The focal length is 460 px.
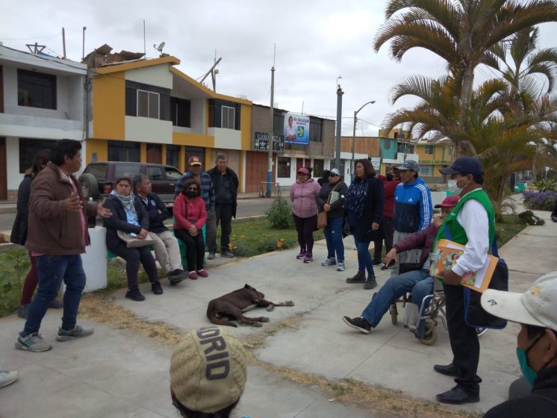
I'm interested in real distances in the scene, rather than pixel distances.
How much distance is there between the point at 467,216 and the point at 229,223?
5725 mm

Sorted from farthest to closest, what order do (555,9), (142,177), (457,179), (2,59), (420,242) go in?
1. (2,59)
2. (555,9)
3. (142,177)
4. (420,242)
5. (457,179)

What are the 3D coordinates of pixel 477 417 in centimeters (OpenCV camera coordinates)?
(140, 147, 324)

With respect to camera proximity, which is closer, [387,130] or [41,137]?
[387,130]

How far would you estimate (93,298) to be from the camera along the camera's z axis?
575 cm

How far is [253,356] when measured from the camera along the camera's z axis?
4195mm

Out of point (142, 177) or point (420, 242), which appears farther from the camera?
point (142, 177)

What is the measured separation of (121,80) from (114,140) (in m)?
3.16

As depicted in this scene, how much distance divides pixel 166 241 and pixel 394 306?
10.7 feet

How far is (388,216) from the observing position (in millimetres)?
8092

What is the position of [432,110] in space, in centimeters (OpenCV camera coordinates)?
(391, -251, 1169)

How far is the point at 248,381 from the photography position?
368cm

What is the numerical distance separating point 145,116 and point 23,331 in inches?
918

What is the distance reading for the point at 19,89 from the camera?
2136 centimetres

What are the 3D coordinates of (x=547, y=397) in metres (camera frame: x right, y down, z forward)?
(0.75, 0.53, 1.28)

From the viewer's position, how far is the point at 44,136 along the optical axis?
21423 mm

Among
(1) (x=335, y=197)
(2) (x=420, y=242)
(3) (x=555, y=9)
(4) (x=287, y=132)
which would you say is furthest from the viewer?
(4) (x=287, y=132)

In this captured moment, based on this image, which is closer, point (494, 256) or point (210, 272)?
point (494, 256)

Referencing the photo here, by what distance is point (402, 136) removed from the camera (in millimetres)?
14150

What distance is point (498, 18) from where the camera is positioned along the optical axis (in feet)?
36.6

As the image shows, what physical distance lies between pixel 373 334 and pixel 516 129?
8444 mm

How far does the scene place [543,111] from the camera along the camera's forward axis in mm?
12733

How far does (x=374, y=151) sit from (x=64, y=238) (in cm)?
5415
